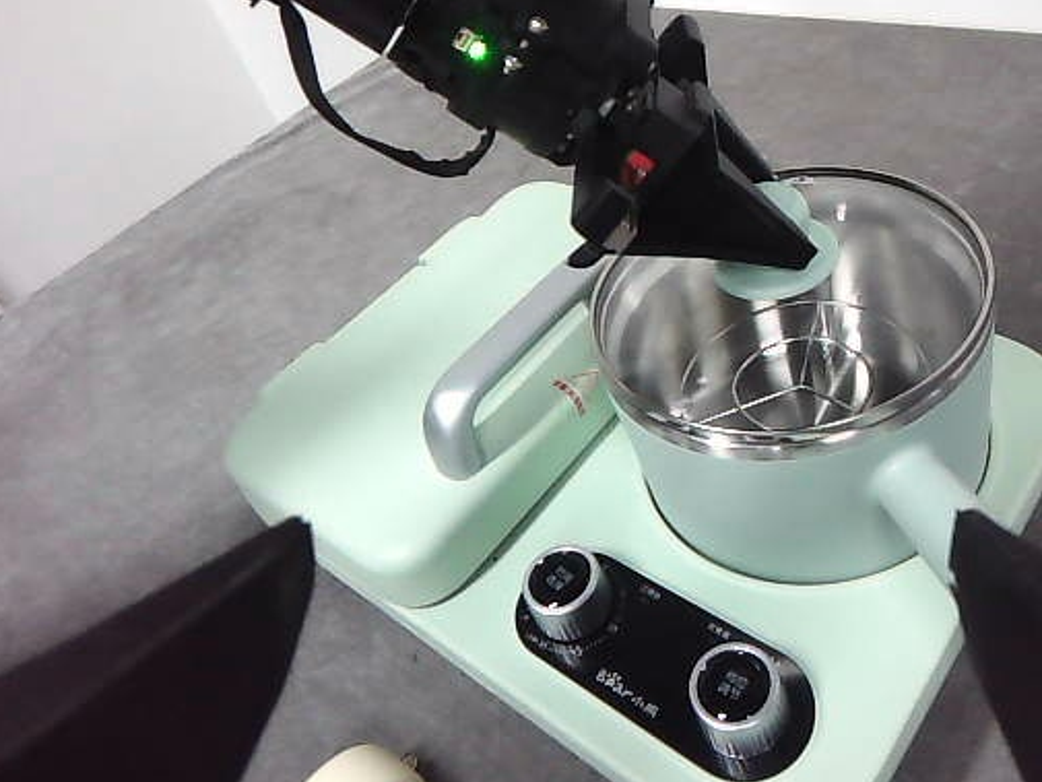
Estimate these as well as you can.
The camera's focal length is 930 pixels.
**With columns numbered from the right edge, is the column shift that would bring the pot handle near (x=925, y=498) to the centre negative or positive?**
Positive

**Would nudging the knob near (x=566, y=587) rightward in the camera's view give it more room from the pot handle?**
No

